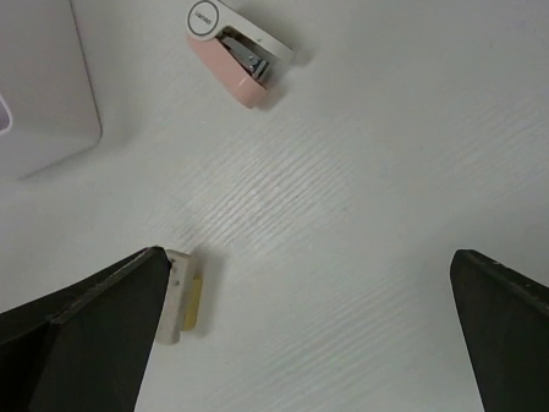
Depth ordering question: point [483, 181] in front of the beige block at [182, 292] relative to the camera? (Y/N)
Y
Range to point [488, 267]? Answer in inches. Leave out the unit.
4.7
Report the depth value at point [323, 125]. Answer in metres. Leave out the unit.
0.276
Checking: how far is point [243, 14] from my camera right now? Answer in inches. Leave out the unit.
11.6
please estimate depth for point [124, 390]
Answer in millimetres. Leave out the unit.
122
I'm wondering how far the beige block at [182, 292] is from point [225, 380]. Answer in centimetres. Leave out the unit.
6.2
